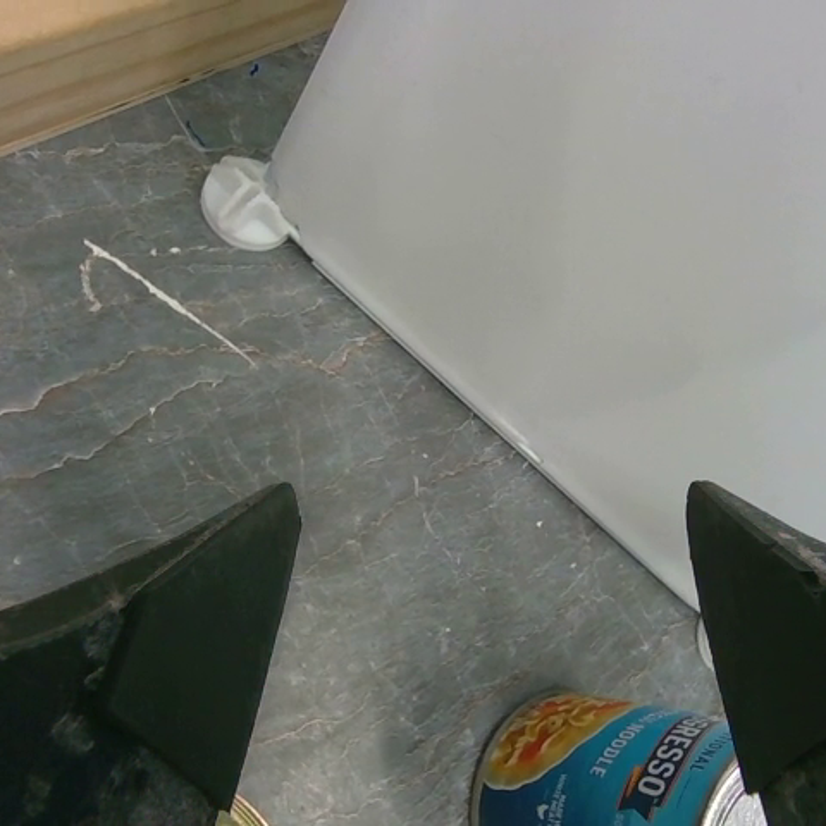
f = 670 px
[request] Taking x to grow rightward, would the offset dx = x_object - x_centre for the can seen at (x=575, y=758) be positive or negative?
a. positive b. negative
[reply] a.
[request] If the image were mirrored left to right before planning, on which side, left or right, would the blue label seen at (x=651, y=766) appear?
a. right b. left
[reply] b.
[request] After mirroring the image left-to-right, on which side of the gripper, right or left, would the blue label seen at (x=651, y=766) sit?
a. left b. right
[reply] a.
